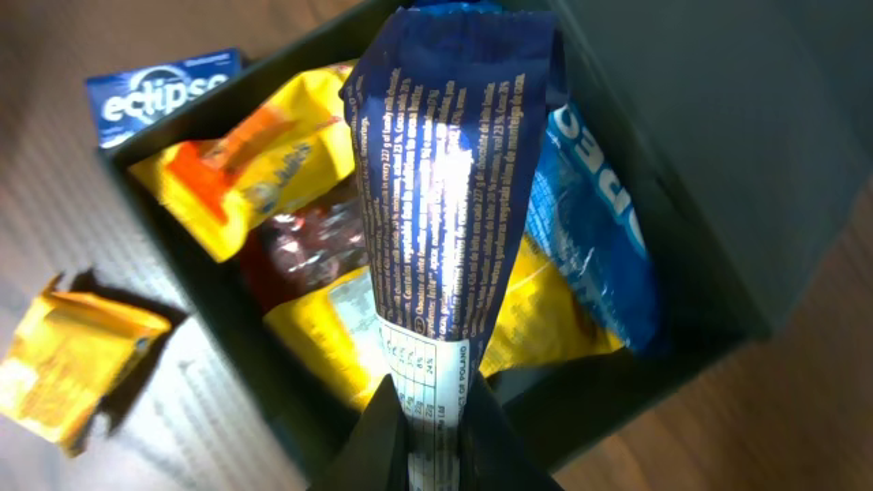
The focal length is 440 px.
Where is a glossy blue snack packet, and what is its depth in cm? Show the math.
Pixel: (583, 227)
Edges: (551, 259), (633, 210)
Apparent span = sqrt((633 - 551)^2 + (259 - 210)^2) = 96 px
True span ≈ 4.1 cm
Distance from the camera = focal length * true span / apparent span = 440 * 4.1 / 96 = 18.8 cm
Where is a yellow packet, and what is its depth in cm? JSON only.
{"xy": [83, 340], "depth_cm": 21.4}
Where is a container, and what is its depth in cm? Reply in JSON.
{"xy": [723, 123], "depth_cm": 19.4}
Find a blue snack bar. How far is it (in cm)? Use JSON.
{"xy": [134, 96], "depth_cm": 21.5}
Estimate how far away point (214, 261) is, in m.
0.199
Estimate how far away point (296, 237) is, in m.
0.205
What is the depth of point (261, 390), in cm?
16.7
